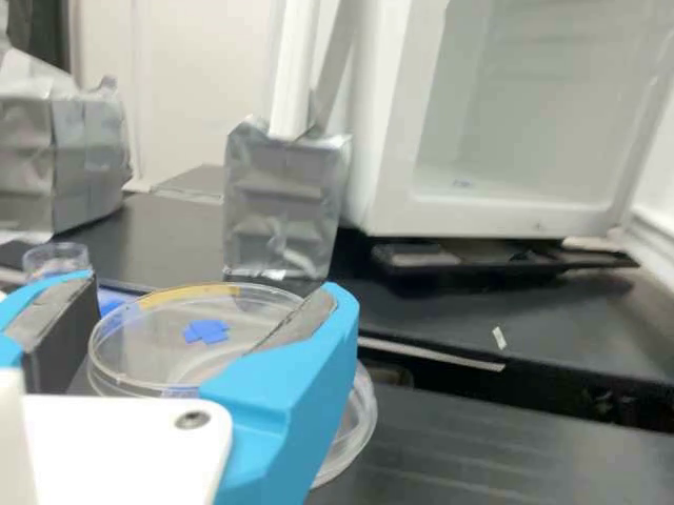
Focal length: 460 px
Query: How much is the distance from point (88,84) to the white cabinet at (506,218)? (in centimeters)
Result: ~106.0 centimeters
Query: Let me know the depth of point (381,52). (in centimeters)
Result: ~35.6 centimeters
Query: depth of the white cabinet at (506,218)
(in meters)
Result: ~0.446 meters
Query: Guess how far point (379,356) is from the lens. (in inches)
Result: ~12.7 inches
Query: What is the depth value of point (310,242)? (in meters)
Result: ~0.376 meters
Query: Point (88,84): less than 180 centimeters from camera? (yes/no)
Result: Yes
